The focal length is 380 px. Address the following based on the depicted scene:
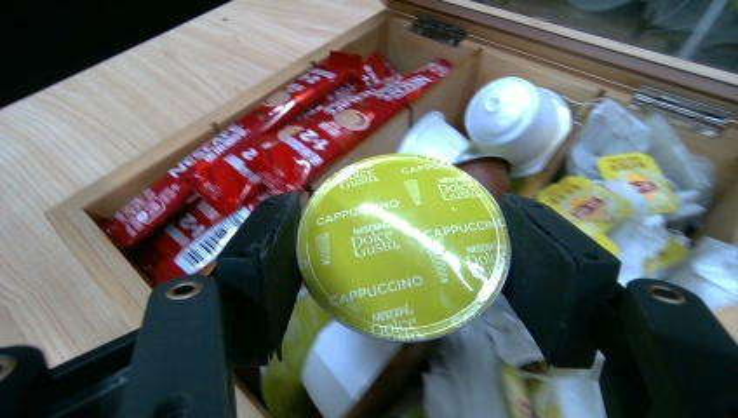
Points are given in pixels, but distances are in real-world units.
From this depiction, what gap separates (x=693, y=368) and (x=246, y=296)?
6.9 centimetres

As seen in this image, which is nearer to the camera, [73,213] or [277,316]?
[277,316]

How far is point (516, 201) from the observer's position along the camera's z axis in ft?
0.299

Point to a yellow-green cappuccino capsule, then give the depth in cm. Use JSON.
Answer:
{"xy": [402, 242], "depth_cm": 8.2}

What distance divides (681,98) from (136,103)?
0.377 metres

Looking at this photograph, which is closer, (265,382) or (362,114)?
(265,382)

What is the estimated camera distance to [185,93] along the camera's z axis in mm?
329

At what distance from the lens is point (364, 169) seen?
9.2 cm

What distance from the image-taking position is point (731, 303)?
0.117 meters

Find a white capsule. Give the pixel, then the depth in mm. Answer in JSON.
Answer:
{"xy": [514, 112], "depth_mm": 181}

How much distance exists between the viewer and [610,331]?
0.068 m

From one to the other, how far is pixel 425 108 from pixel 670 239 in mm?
121

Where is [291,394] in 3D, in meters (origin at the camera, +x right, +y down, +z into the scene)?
(-0.028, 0.069, 0.140)

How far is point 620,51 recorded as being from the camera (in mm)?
178

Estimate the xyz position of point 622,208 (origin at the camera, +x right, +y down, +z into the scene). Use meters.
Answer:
(0.106, 0.000, 0.157)

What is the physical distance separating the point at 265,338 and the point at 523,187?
15.6 cm

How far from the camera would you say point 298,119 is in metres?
0.191

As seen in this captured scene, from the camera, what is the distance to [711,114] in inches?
6.63

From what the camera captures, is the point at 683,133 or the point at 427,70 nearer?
the point at 683,133
